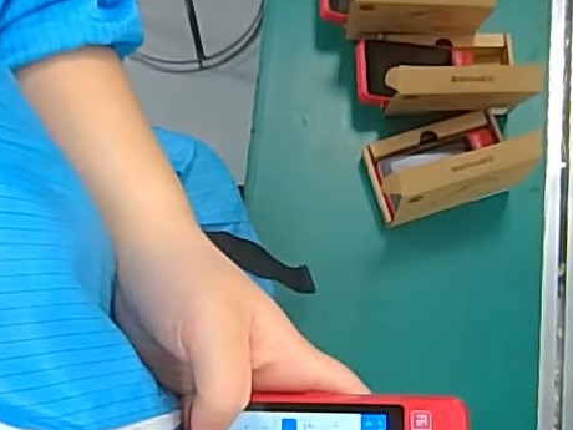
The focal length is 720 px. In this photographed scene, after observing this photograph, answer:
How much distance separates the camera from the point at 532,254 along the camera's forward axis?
27.79 inches

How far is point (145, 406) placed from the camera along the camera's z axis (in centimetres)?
27.5

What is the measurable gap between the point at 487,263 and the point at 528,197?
0.08 meters

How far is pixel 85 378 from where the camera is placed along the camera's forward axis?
260 mm

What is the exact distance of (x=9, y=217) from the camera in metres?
0.28

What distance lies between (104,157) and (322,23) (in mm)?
448

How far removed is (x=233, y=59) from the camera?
1.54 metres

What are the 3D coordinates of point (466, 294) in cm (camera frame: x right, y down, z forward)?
(17.6, 7.8, 69.0)

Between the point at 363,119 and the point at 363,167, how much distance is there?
0.05 metres

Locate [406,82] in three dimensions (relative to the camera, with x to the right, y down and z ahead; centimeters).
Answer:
(10.5, -11.5, 62.9)

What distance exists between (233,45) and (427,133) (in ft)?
3.00

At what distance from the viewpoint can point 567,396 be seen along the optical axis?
2.236 feet

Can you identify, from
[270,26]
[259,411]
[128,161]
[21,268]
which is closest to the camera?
[21,268]

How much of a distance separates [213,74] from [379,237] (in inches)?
36.15

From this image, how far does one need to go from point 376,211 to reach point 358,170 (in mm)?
46

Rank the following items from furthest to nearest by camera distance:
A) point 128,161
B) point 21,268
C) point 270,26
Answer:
point 270,26
point 128,161
point 21,268

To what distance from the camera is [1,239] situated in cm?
27.5

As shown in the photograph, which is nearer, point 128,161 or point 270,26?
point 128,161

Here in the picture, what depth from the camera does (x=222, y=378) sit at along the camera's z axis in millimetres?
287

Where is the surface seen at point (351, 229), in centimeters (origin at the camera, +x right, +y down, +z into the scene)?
(6.4, 1.5, 70.2)

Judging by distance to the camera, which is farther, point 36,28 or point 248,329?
point 36,28

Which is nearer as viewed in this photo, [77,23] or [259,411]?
[259,411]

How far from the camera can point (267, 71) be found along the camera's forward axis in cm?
75.7
